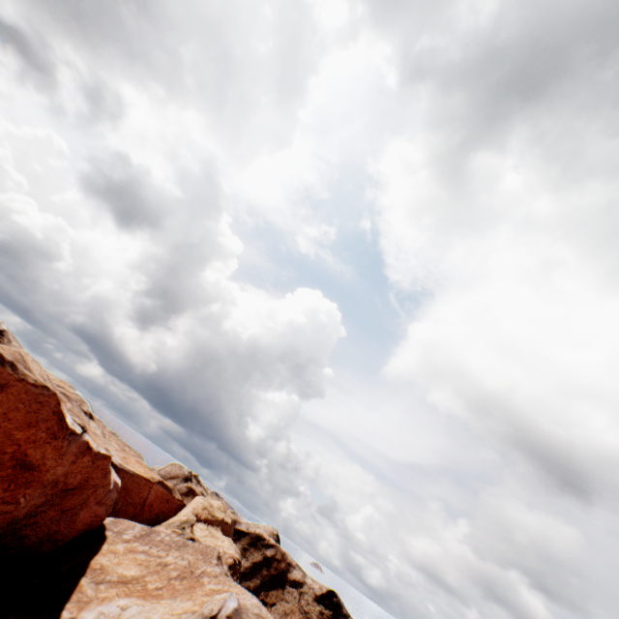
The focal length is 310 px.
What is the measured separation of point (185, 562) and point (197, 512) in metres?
17.8

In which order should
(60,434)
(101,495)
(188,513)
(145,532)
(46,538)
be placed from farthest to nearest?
(188,513)
(145,532)
(101,495)
(46,538)
(60,434)

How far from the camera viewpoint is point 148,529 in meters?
24.2

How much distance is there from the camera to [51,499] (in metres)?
17.6

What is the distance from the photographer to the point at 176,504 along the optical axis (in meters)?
36.9

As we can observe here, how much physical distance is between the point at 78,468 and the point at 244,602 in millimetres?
12616

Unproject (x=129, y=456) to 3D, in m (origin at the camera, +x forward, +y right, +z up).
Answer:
(38.41, -22.38, -18.30)

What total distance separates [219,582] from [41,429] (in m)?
15.1

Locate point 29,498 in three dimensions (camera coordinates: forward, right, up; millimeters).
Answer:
(15188, -13740, -9279)

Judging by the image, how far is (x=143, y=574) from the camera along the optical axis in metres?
19.3

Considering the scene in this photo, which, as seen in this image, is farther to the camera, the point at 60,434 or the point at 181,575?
the point at 181,575

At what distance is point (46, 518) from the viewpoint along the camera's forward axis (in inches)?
726

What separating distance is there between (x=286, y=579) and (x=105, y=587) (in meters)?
32.4

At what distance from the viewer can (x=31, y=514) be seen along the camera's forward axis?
17.1 meters

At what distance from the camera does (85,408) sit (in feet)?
142

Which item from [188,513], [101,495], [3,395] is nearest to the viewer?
[3,395]

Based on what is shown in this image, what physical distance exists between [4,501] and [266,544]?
40.4 meters

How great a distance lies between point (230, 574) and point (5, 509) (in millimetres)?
25547

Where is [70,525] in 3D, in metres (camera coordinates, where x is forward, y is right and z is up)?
(20.03, -15.49, -13.99)

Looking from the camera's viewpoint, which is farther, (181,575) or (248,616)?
(181,575)

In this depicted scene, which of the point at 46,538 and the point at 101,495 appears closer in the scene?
the point at 46,538

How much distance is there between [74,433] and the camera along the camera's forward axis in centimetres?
1600

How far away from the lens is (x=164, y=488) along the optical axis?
35719mm
